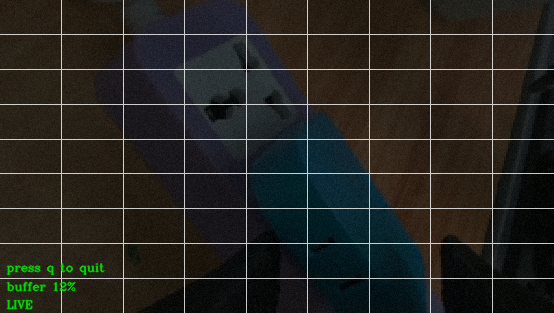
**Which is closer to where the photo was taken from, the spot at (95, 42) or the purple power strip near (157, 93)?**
The purple power strip near (157, 93)

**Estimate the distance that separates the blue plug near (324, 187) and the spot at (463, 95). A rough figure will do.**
Approximately 22 cm

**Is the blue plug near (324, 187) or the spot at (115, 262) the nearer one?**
The blue plug near (324, 187)

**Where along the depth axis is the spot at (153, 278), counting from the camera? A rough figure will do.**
Approximately 17 cm

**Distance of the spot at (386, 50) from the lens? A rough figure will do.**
Approximately 28 cm

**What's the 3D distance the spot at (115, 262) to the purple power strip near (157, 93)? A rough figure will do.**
Approximately 5 cm

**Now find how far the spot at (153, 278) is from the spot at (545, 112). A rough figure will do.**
Approximately 32 cm

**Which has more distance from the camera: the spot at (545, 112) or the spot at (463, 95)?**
The spot at (545, 112)

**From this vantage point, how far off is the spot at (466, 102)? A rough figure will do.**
Approximately 31 cm

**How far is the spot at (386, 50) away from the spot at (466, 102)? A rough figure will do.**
Approximately 7 cm

